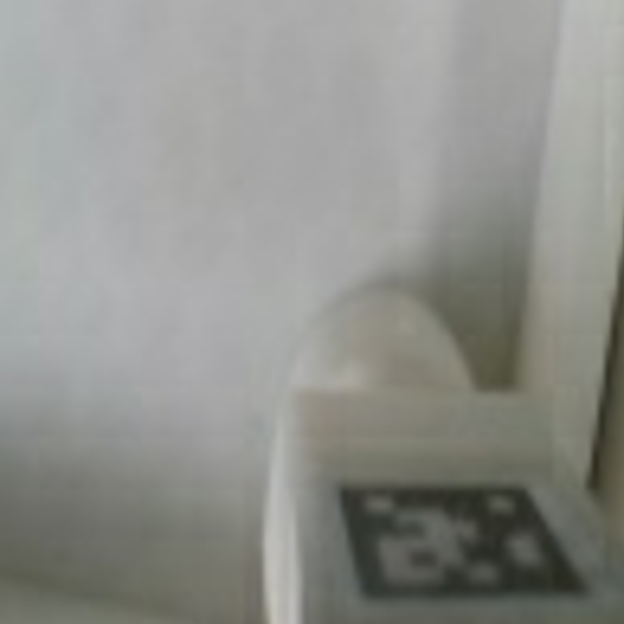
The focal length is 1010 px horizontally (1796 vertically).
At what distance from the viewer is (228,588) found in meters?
0.160

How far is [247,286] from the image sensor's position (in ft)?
0.505

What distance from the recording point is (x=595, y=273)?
0.456ft

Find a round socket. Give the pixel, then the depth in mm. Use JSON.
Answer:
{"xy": [376, 331], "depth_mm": 151}

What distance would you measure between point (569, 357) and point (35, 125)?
0.078 meters

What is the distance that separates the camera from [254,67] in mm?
150

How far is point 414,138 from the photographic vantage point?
15.1 cm

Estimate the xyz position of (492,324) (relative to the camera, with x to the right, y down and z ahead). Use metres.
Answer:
(0.028, 0.001, 0.155)

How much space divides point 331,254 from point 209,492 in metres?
0.028

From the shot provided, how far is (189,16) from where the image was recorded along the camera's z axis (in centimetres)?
14.9

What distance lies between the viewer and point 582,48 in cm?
14.7

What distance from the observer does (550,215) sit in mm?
151

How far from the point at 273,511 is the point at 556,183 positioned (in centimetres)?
5.1

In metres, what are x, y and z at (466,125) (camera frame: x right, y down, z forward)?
(0.023, -0.016, 0.151)
